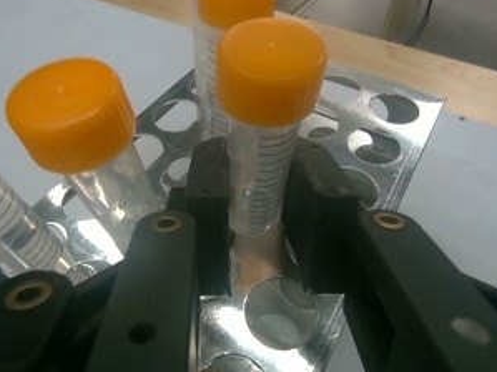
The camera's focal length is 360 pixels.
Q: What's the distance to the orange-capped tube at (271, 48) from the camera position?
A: 0.058 meters
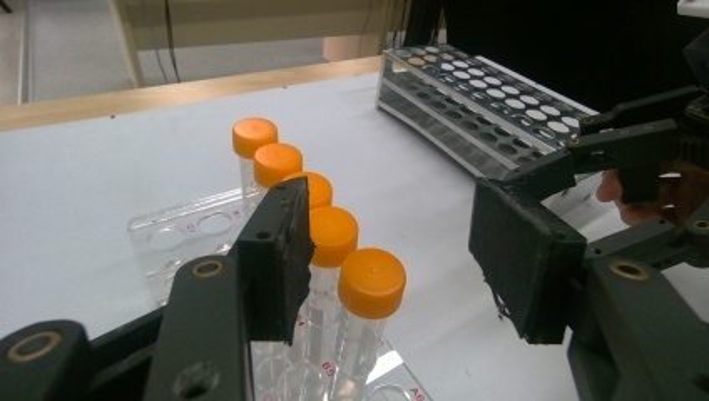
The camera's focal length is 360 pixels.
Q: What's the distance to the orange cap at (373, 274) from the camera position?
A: 0.111 meters
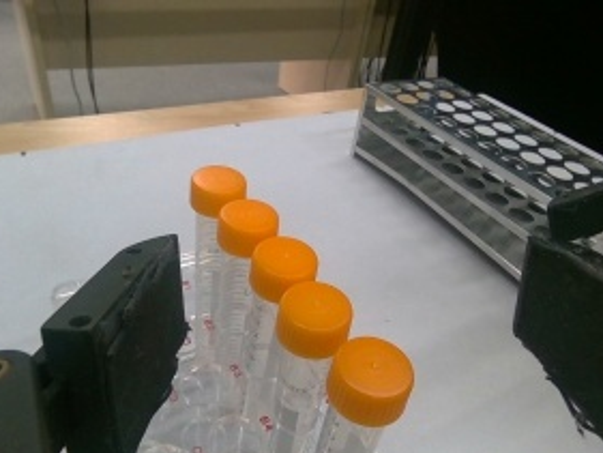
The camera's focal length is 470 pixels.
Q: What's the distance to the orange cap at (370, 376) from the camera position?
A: 0.112 meters
